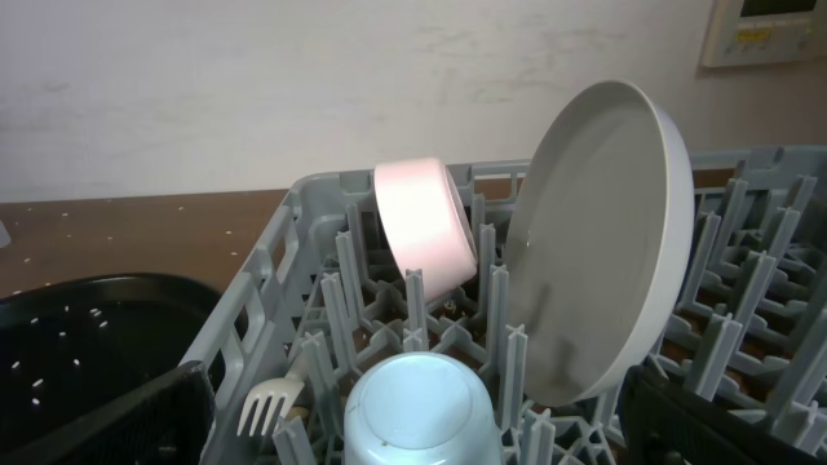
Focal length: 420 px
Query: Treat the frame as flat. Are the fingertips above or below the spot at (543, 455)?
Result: Above
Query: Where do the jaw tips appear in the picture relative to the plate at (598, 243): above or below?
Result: Below
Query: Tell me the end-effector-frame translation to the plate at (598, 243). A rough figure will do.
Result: 11 centimeters right, 4 centimeters down and 15 centimeters forward
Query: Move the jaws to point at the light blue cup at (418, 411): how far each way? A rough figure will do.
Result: 0 centimeters right and 6 centimeters down
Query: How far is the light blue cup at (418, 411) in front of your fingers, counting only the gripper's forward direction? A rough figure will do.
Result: Around 4 centimeters
